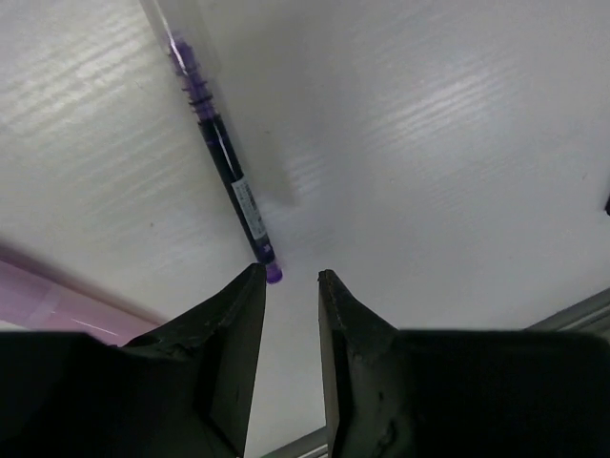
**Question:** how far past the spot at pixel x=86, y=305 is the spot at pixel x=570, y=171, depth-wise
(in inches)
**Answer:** 1.3

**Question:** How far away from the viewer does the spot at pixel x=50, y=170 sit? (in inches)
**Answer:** 5.6

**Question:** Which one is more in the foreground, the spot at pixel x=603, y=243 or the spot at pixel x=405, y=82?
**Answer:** spot at pixel x=405, y=82

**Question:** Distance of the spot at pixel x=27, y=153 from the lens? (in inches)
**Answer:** 5.4

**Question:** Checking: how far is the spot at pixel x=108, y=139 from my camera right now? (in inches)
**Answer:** 5.6

